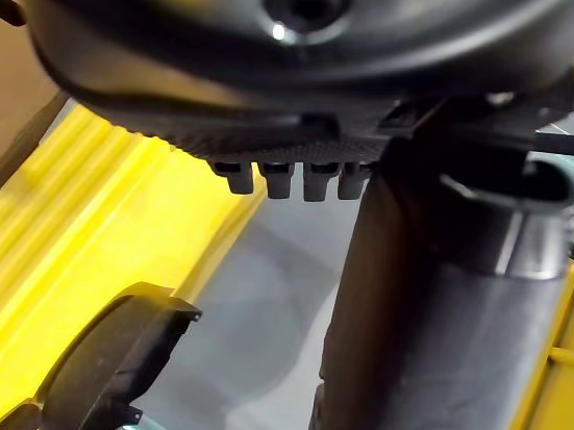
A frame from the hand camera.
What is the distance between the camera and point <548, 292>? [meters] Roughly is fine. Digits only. 0.04
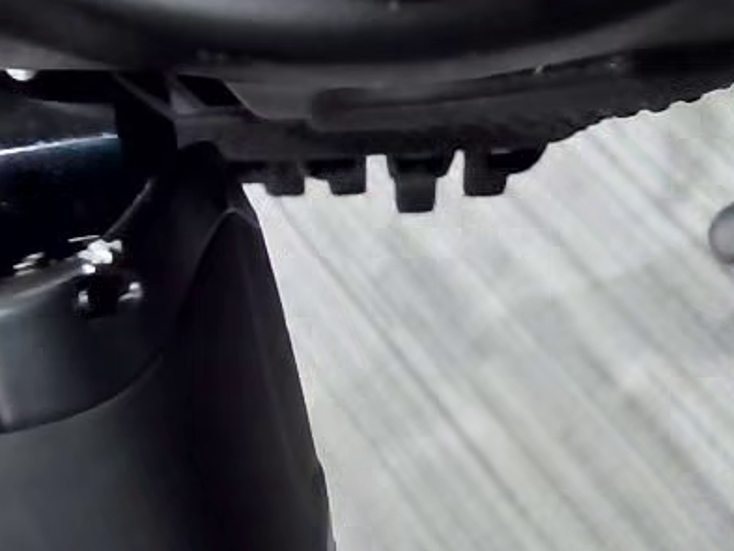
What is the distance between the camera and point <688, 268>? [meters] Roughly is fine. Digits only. 0.60
